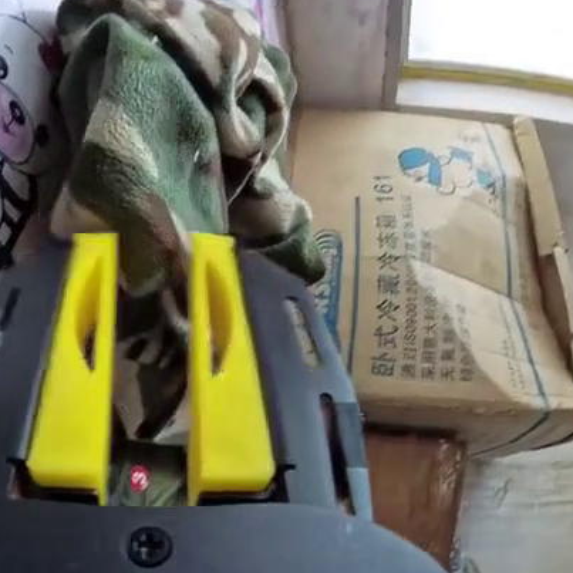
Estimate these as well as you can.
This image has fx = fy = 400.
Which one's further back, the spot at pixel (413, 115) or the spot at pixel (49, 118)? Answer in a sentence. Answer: Checking the spot at pixel (413, 115) against the spot at pixel (49, 118), the farther from the camera turns out to be the spot at pixel (413, 115).
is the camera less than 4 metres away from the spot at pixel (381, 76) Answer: Yes.
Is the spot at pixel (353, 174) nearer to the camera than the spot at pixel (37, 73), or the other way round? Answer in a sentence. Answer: Of the spot at pixel (37, 73) and the spot at pixel (353, 174), the shallower in depth is the spot at pixel (37, 73).
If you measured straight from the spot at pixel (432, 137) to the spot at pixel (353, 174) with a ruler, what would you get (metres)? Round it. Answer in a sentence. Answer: The direct distance between the spot at pixel (432, 137) and the spot at pixel (353, 174) works out to 0.4 metres.
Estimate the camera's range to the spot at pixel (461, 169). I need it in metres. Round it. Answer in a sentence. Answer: In camera coordinates, the spot at pixel (461, 169) has a depth of 1.4 metres.
